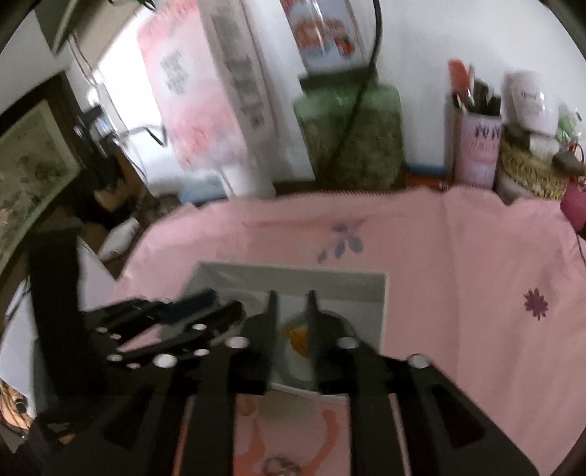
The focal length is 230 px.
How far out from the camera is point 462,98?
16.5 centimetres

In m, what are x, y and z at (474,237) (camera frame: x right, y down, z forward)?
(0.194, -0.002, 0.192)

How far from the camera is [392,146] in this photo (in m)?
0.206

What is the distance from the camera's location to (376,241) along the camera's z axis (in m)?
0.236

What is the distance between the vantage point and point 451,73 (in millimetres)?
171

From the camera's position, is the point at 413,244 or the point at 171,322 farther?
the point at 413,244

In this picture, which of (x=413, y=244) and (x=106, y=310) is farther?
(x=413, y=244)

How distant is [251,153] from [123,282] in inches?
11.93

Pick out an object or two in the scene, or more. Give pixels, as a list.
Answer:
- ring (279,467)
- amber pendant (299,333)

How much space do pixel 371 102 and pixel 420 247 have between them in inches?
5.93

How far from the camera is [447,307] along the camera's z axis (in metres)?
0.160

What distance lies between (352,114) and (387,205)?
0.101m

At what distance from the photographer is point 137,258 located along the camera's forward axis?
0.336 m

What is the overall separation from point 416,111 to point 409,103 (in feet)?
0.044

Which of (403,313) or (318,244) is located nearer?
(403,313)

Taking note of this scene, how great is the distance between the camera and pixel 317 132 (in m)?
0.228

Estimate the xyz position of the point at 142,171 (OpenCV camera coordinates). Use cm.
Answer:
(-41.6, -18.5, 52.5)

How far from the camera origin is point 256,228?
0.932ft
